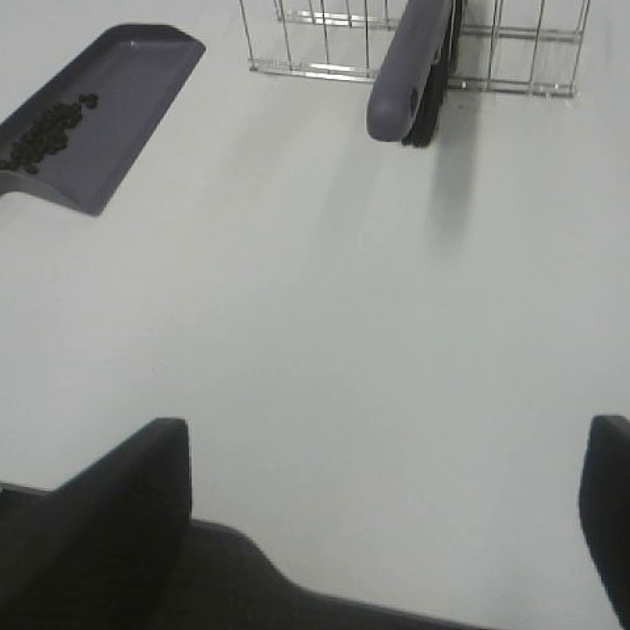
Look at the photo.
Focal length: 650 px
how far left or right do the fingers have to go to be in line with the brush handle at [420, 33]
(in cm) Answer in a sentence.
The off-center distance of the brush handle at [420, 33] from the gripper centerline is 3.0 centimetres to the right.
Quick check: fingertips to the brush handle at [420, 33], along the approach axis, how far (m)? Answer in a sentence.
To be level with the brush handle at [420, 33], the gripper must still advance 0.347 metres.
